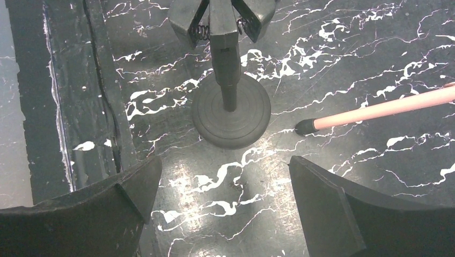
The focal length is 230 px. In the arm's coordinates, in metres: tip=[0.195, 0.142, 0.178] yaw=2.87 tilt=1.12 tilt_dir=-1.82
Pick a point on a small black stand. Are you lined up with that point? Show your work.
Small black stand: pixel (231, 111)
Going straight down, the gripper lands at: (228, 174)
Error right in the image ~ 0.005 m
Error up in the image ~ 0.083 m
Image right, in the arm's axes = (cos(yaw), sin(yaw)) = (cos(2.87), sin(2.87)) = (-0.963, 0.268)
Image up, in the arm's axes = (-sin(yaw), cos(yaw)) = (-0.268, -0.963)
Move = error right * image right + error up * image up = 0.005 * (-0.963, 0.268) + 0.083 * (-0.268, -0.963) = (-0.027, -0.079) m
Target = tip + move = (0.195, 0.142) + (-0.027, -0.079) = (0.168, 0.063) m
Distance to move = sqrt((-0.027)**2 + (-0.079)**2) = 0.083 m
Lined up (within 0.02 m)? 0.083 >= 0.02, so no
